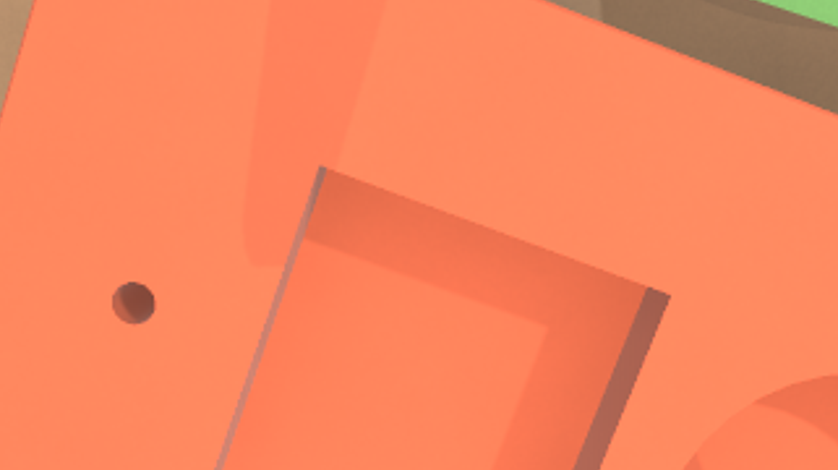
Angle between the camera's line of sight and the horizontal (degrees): 82 degrees
